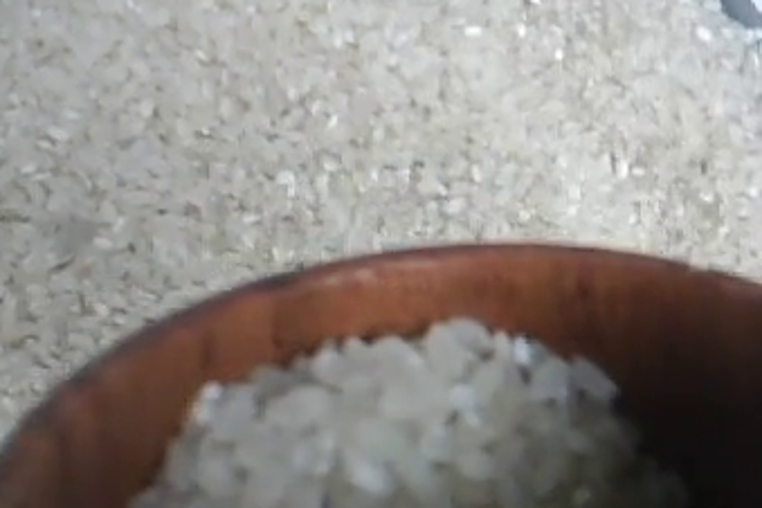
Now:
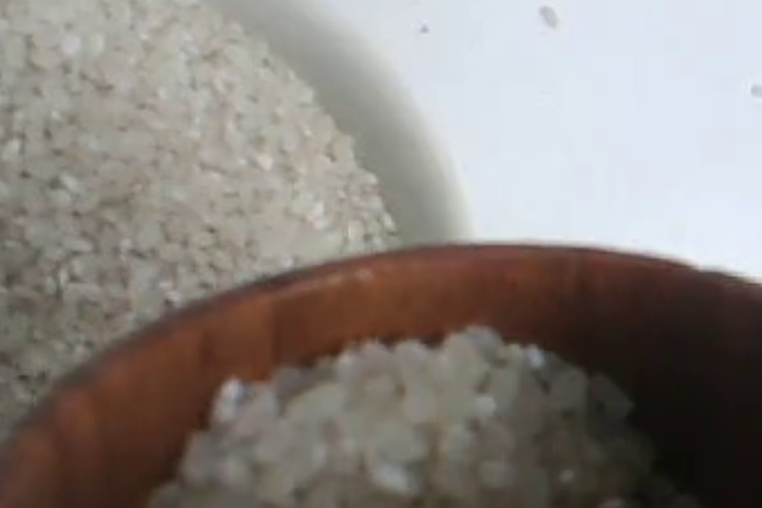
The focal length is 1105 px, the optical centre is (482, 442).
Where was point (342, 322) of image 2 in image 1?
moved
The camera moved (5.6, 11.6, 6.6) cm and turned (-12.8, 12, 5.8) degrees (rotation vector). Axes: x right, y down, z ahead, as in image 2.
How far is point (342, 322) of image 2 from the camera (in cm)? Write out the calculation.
Same point in image 1: it moved, so can't triangulate
Depth ≈ 10.8 cm
